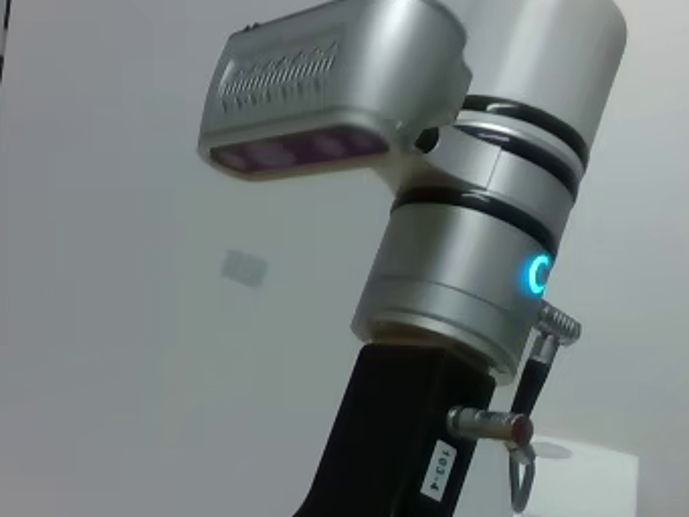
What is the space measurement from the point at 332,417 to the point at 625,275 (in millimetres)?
2317

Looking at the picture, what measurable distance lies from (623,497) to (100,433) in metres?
2.309

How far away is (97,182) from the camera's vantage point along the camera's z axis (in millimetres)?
882

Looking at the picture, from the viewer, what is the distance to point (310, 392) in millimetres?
852

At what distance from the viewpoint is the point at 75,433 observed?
87.5cm

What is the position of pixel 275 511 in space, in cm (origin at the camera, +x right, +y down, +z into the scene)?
(-4.8, 17.7, 85.2)

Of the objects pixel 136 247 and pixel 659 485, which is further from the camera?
pixel 659 485

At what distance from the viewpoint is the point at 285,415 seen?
2.803ft

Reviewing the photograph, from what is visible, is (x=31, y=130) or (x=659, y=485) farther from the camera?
(x=659, y=485)

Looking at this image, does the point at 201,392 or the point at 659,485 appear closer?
the point at 201,392

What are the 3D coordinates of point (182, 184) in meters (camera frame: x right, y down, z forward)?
(-0.115, -0.053, 0.873)

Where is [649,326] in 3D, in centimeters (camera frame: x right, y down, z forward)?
(73.2, 16.6, 305.8)

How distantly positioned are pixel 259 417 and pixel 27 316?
0.188 meters

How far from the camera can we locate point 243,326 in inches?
33.92

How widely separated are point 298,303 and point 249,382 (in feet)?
0.215

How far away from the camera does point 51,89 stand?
0.890 meters

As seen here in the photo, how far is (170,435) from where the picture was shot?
865 mm

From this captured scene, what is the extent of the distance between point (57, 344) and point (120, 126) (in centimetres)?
16.5

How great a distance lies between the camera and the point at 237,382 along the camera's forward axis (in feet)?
2.822

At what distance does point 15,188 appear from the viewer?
890 millimetres

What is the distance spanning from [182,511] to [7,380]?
0.163 meters
